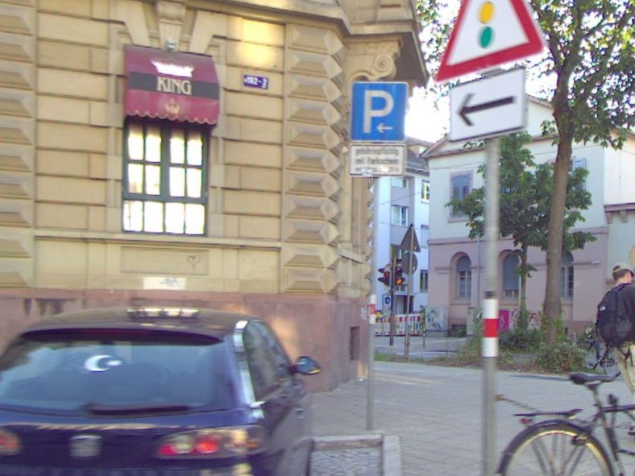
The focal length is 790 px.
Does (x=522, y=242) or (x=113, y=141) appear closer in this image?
(x=113, y=141)

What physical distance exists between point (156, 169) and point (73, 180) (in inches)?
42.1

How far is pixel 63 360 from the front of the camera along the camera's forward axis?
154 inches

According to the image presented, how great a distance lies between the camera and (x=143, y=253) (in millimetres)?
10463

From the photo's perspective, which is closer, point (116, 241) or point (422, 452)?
point (422, 452)

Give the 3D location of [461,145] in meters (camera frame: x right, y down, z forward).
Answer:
(0.80, -0.49, 4.44)

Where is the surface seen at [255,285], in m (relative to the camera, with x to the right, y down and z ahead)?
(-0.83, 0.63, 10.87)

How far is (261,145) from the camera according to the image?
11.1 metres

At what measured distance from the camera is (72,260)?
10138 mm

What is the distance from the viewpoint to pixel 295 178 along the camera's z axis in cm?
1109

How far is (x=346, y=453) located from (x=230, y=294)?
3.93m

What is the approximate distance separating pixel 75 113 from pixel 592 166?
27.1 m

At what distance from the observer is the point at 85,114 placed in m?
10.3

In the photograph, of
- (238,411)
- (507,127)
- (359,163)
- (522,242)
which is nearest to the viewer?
(238,411)

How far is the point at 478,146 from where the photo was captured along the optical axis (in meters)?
4.31

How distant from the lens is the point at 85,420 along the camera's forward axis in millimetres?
3353

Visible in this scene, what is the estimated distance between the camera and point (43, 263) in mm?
9996

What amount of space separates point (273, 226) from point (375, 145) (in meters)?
3.17

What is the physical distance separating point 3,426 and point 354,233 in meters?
10.8

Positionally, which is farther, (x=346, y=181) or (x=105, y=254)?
(x=346, y=181)

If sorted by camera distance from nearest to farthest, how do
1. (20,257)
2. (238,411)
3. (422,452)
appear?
(238,411)
(422,452)
(20,257)

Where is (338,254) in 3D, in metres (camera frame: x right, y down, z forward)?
(0.35, 0.27, 12.68)

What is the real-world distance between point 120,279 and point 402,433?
455cm
